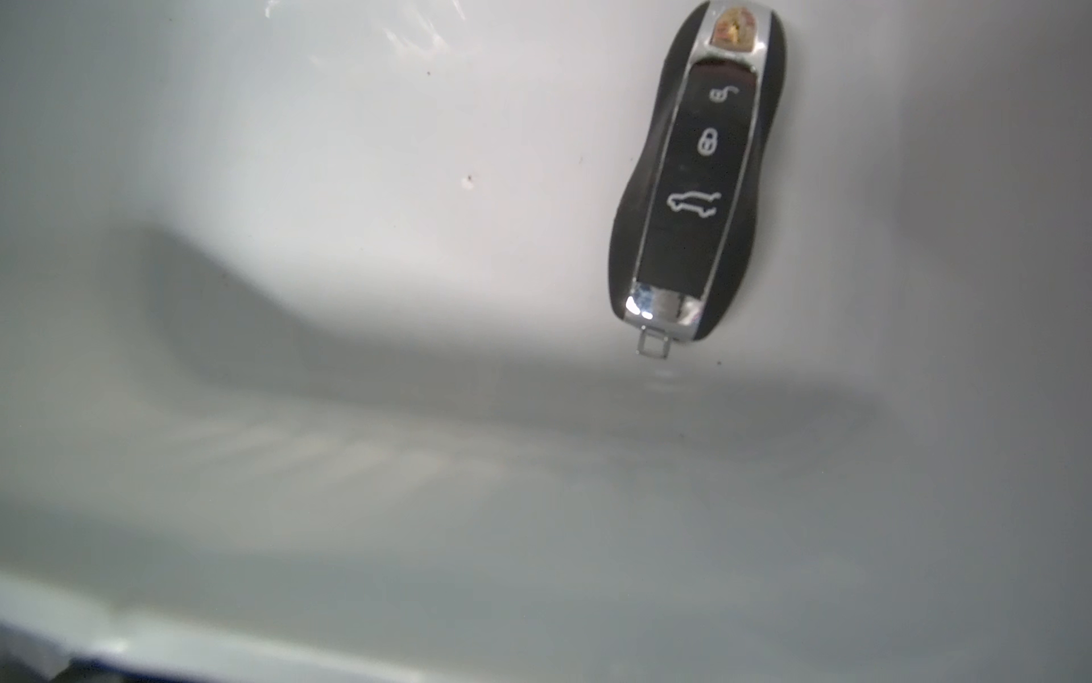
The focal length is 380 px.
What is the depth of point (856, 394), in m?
0.093
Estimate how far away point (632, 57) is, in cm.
10.5
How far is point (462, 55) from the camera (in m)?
0.113
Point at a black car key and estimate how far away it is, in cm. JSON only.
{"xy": [684, 221], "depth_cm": 8.3}
